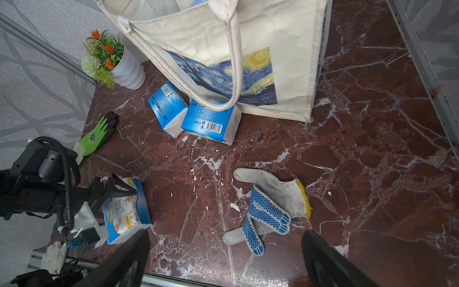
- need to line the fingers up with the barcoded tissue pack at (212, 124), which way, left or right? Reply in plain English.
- Aligning the TCP with the barcoded tissue pack at (212, 124) requires a shift to the left.
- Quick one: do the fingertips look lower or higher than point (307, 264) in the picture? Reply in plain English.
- The fingertips are higher in the picture.
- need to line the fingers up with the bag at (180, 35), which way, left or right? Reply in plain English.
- Aligning the TCP with the bag at (180, 35) requires a shift to the left.
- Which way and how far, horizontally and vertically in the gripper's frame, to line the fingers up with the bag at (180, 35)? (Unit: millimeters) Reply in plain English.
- The in-plane displacement from the gripper axis to the bag at (180, 35) amounts to 58 millimeters left and 112 millimeters up.
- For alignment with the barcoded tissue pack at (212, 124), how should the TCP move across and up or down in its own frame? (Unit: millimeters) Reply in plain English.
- The alignment correction needed for the barcoded tissue pack at (212, 124) in the tool frame is 31 millimeters left and 48 millimeters down.
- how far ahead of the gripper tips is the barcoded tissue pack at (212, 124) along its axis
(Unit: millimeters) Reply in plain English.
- The axial distance from the jaws to the barcoded tissue pack at (212, 124) is 307 millimeters.
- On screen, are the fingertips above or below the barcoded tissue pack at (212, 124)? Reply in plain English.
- In the picture, the fingertips are below the barcoded tissue pack at (212, 124).
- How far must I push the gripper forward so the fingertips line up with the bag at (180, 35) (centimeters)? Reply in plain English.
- Depth-wise, along the approach, the bag at (180, 35) lies in front of the fingers by 18.2 centimeters.
